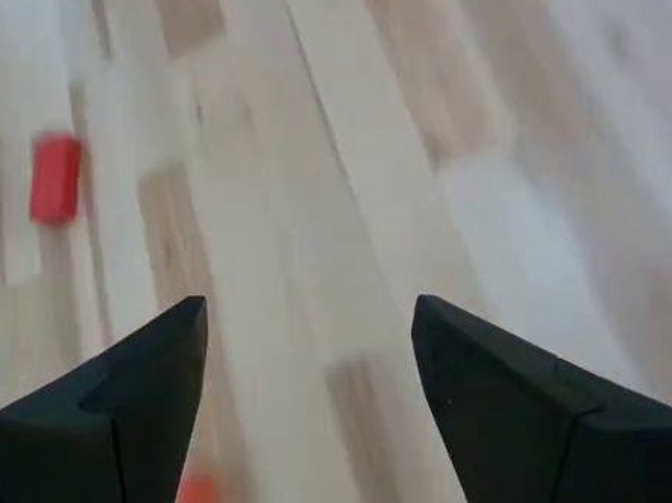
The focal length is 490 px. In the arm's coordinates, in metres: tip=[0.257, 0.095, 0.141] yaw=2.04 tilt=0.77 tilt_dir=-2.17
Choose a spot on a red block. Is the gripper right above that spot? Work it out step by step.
Red block: at (56, 179)
Going straight down, the gripper lands at: (416, 355)
Error right in the picture ~ -0.224 m
Error up in the picture ~ 0.122 m
Picture right, in the arm's axes = (cos(yaw), sin(yaw)) = (cos(2.04), sin(2.04)) = (-0.452, 0.892)
Picture up, in the arm's axes = (-sin(yaw), cos(yaw)) = (-0.892, -0.452)
Move = error right * picture right + error up * picture up = -0.224 * (-0.452, 0.892) + 0.122 * (-0.892, -0.452) = (-0.008, -0.255) m
New position = tip + move = (0.257, 0.095) + (-0.008, -0.255) = (0.249, -0.160) m
Distance to move = sqrt((-0.008)**2 + (-0.255)**2) = 0.255 m
Lined up (within 0.02 m)? 0.255 >= 0.02, so no
